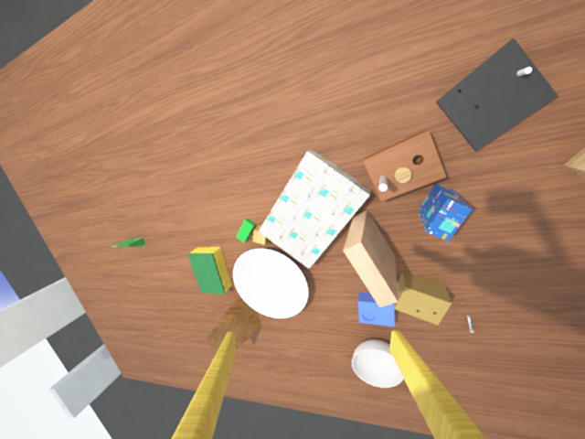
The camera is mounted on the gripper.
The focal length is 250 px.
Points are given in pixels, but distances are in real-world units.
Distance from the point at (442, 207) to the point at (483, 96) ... 6.5 inches
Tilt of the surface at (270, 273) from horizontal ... 0 deg
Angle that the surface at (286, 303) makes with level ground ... 36 deg
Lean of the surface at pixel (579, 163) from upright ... 0 deg
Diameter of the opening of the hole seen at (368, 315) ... 1.0 inches
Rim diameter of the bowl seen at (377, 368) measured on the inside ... 4.0 inches
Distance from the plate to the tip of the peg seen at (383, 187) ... 2.3 inches
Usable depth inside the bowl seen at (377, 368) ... 1.9 inches
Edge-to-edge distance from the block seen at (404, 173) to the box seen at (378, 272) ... 1.4 inches
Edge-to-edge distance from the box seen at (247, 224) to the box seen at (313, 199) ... 0.9 inches
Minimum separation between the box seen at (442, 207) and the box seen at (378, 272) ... 2.9 inches
